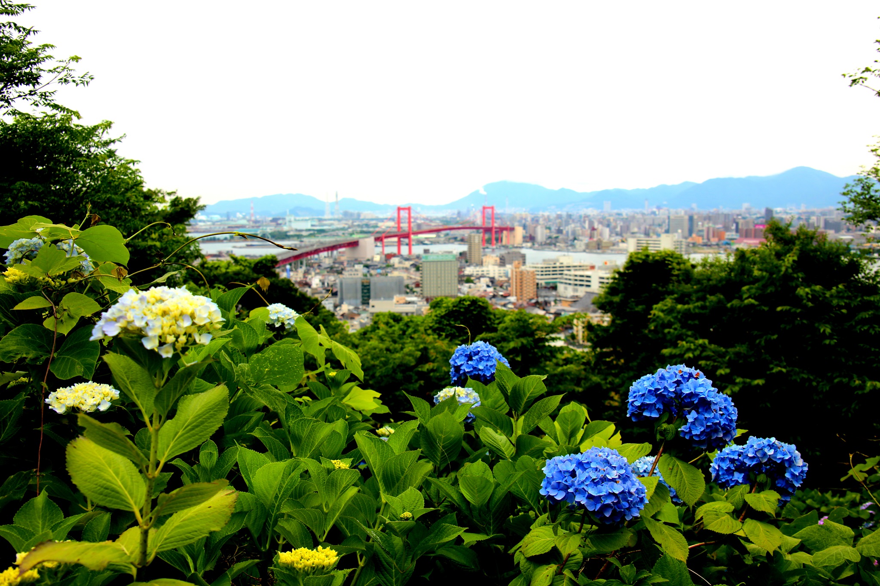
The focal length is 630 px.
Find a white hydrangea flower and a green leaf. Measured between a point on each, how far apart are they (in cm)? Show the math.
White hydrangea flower: at (161, 318), depth ≈ 76.3 cm
Green leaf: at (77, 554), depth ≈ 75.4 cm
Offset across the image ≈ 29.9 cm
Depth offset = 76.3 - 75.4 = 0.9 cm
Total distance = √(offset across the image² + depth offset²) = √(29.9² + 0.9²) = 29.9 cm
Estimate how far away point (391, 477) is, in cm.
80.2
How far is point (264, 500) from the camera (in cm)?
79.0
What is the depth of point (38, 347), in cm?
79.7
